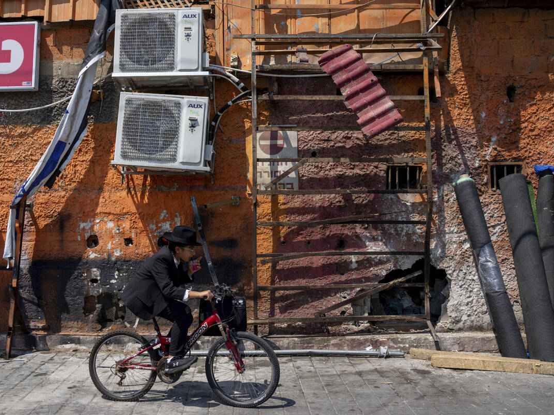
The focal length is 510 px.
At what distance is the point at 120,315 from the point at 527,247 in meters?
4.98

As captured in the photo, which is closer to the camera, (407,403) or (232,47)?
(407,403)

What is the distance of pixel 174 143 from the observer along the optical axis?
598 cm

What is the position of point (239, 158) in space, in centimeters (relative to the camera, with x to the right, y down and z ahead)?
(-47, -62, 645)

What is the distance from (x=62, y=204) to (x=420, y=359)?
4761 mm

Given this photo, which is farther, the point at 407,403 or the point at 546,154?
the point at 546,154

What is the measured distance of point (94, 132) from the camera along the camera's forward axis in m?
6.52

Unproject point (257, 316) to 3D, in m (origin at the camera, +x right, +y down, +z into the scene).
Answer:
(-0.24, 1.33, 6.21)

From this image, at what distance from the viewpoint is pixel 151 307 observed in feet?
15.0

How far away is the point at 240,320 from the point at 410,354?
2309 mm

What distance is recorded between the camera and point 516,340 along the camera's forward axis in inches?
227

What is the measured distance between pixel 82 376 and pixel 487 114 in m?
5.68

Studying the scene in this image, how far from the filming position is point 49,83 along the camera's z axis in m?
6.61

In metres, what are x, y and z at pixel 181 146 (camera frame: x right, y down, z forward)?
(-1.11, -0.72, 5.94)

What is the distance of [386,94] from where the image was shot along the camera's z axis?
6054 mm

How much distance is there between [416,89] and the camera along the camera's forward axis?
6.54 metres

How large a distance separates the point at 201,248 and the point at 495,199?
3.75 m

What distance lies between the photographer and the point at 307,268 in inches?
250

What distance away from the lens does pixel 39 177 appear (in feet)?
20.2

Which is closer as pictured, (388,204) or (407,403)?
(407,403)

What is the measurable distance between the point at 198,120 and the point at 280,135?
1.06 meters
